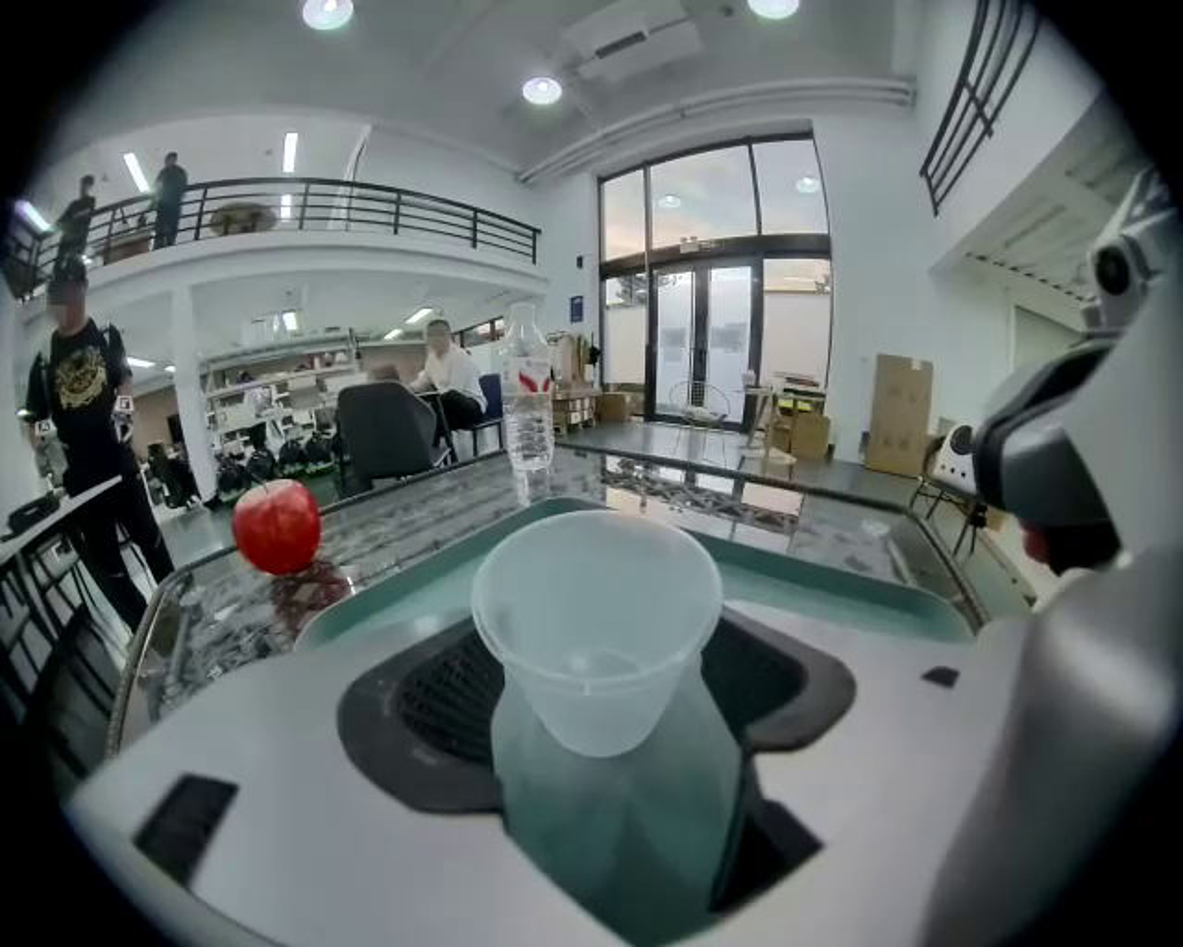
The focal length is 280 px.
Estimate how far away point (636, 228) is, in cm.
350.0
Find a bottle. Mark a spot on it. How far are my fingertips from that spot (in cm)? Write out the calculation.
Where the fingertips would meet: pixel (613, 599), depth: about 11.0 cm
Bottle: pixel (527, 385), depth: about 34.8 cm
Forward = object depth - fingertip depth = 34.8 - 11.0 = 23.8 cm
Right of the fingertips: about -9.5 cm
Down from the fingertips: about -16.5 cm
Straight-line distance = sqrt(forward^2 + right^2 + down^2) = sqrt(23.8^2 + (-9.5)^2 + (-16.5)^2) = 30.5 cm
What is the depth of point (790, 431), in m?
2.827
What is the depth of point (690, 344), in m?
3.699
